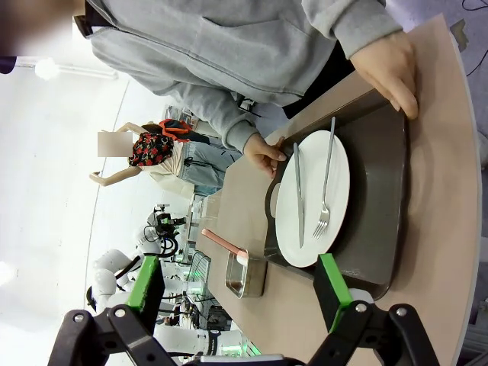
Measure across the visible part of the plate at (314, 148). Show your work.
Actual size ~ 25.4 cm
Opposite edges: (300, 267), (324, 130)
Apparent size = sqrt((324 - 300)**2 + (267 - 130)**2) = 139 px
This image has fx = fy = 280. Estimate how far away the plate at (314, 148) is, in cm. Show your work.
Depth = focal length * actual size / apparent size = 280 * 25.4 / 139 = 51.2 cm
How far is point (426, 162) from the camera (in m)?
0.28
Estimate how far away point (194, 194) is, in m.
3.26
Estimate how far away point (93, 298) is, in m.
1.01
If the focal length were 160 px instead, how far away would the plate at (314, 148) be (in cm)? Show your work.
Depth = focal length * actual size / apparent size = 160 * 25.4 / 139 = 29.2 cm
